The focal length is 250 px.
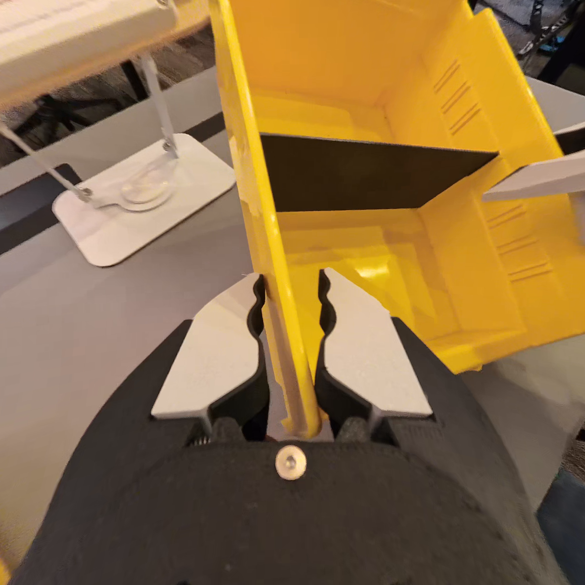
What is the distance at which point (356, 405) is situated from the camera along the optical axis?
0.211ft

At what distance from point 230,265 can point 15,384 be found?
0.25m

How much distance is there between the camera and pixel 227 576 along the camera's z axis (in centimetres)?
3.7

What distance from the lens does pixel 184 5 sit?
229 mm

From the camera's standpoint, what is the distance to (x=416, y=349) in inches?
3.11

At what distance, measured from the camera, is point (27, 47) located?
0.18 meters

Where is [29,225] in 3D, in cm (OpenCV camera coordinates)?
(-36.4, -9.2, 33.9)

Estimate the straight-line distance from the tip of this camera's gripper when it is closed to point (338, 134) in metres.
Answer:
0.18

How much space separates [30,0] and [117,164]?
0.693ft

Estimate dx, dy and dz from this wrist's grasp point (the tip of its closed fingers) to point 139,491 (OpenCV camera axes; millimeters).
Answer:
(-28, 47, -98)

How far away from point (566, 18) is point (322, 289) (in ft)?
10.45

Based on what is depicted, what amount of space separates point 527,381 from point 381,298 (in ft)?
0.54

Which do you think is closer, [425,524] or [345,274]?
[425,524]

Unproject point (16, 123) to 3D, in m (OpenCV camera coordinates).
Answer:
(-1.862, -1.142, 1.656)

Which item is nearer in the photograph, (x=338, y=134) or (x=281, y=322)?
(x=281, y=322)

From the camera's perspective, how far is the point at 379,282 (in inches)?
8.41

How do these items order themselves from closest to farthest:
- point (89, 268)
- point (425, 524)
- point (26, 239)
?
point (425, 524) < point (89, 268) < point (26, 239)

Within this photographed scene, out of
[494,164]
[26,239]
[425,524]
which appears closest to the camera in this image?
[425,524]

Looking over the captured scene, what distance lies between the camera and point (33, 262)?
0.31 metres

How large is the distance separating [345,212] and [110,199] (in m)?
0.33

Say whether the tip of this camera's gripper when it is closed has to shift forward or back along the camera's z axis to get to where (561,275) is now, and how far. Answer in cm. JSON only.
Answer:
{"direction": "forward", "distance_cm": 2.5}

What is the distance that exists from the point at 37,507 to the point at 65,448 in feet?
0.14

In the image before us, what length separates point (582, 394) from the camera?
223 mm

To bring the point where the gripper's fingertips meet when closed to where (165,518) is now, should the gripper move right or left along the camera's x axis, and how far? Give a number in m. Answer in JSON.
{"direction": "left", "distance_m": 0.022}

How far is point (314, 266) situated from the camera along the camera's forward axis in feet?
0.65

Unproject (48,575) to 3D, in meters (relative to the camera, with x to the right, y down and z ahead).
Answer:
(-0.039, 0.045, 0.039)

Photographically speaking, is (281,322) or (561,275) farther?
(561,275)
